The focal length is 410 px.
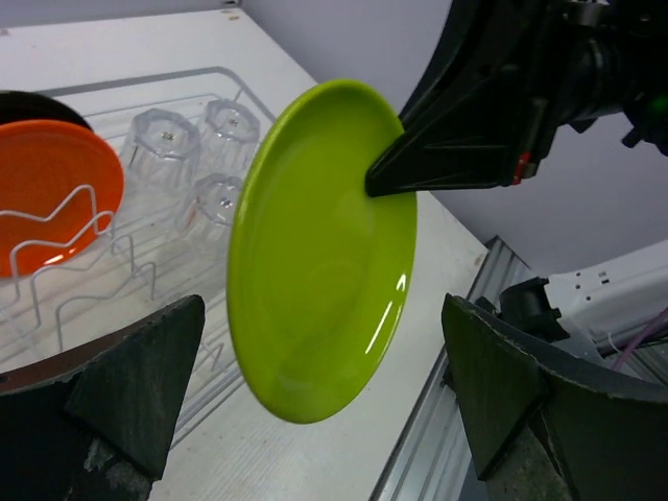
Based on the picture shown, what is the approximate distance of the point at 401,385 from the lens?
1.727ft

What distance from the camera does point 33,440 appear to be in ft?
0.217

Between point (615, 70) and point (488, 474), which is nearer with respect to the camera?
point (488, 474)

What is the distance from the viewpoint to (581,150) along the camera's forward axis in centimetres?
69.2

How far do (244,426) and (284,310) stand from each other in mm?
281

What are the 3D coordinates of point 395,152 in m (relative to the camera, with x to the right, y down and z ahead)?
(0.028, -0.052, 0.210)

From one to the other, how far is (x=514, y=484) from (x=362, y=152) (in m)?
0.153

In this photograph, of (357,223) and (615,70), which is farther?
(615,70)

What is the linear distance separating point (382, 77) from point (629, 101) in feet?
1.961

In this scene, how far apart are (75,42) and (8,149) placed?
347mm

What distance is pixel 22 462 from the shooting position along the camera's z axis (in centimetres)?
6.4

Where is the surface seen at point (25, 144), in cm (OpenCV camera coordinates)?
(-23.5, -8.1, 29.9)

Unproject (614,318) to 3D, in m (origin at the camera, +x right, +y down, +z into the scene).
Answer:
(0.333, 0.079, 0.490)

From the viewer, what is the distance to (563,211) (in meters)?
0.756

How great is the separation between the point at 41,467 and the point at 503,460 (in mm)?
99

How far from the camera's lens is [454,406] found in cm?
54.6

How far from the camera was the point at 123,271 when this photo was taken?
41.7 centimetres

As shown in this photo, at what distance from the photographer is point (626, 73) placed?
0.807ft

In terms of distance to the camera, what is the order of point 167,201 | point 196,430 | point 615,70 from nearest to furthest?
point 615,70 → point 196,430 → point 167,201

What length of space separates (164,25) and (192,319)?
696mm

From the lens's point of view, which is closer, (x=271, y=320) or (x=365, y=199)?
(x=271, y=320)

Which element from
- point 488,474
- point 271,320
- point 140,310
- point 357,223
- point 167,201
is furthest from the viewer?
point 167,201

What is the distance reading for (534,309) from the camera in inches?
20.50
